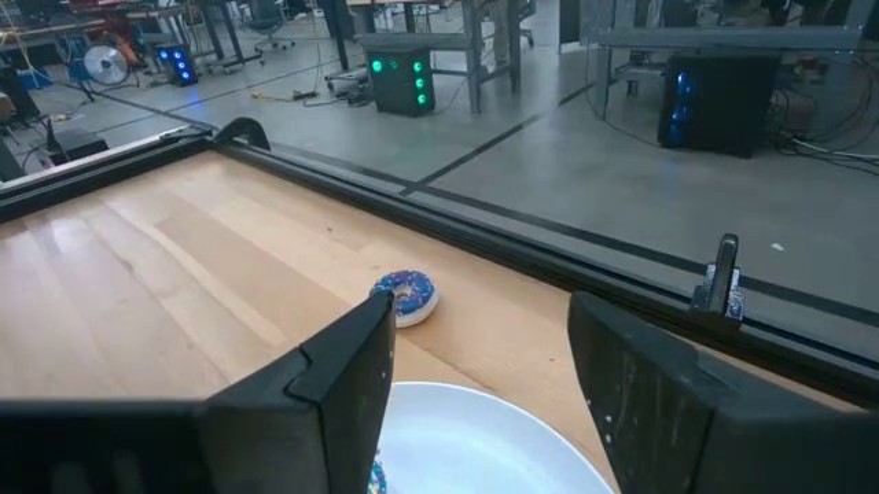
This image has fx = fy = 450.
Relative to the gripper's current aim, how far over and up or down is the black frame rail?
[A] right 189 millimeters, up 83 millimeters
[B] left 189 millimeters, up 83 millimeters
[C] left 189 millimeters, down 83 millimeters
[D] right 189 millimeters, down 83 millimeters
[D]
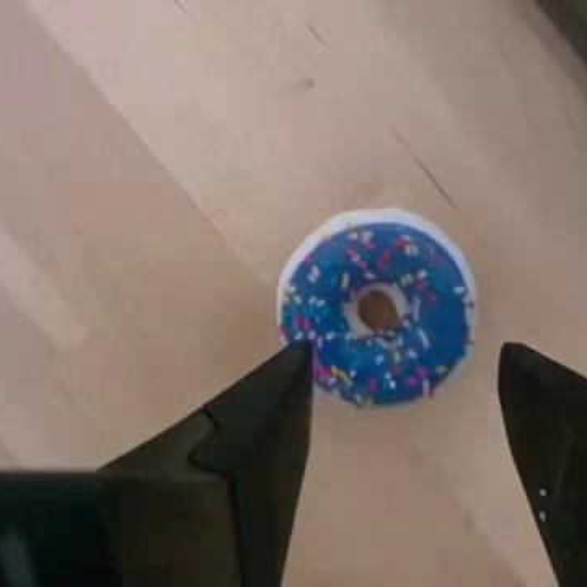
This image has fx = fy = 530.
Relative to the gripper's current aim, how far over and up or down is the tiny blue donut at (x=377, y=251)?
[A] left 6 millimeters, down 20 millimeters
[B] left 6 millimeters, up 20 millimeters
[B]
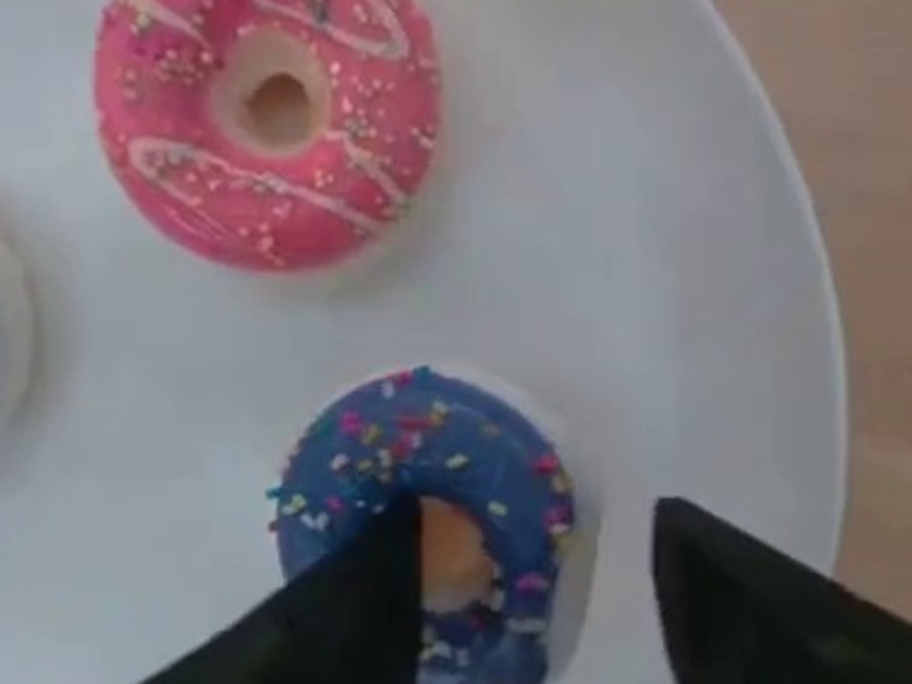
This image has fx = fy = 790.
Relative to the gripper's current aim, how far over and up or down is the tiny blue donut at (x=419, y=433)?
Left 18 millimeters, up 17 millimeters
